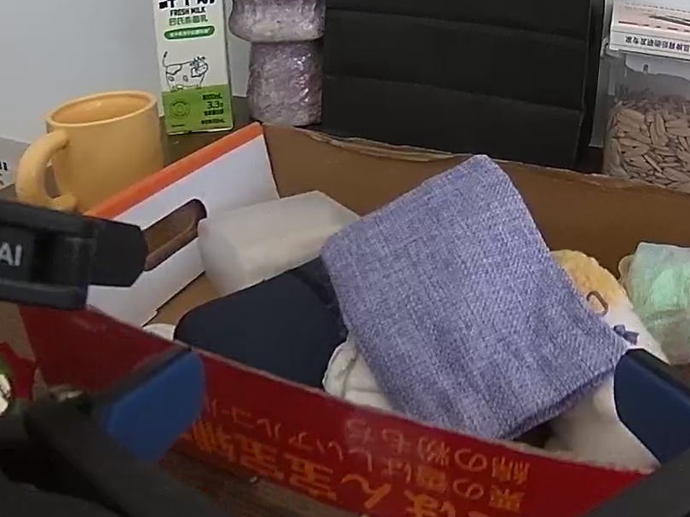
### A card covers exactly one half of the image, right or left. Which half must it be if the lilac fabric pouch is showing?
Left

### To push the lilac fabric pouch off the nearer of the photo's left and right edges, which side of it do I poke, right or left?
Left

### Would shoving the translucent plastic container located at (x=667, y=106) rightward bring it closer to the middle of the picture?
No

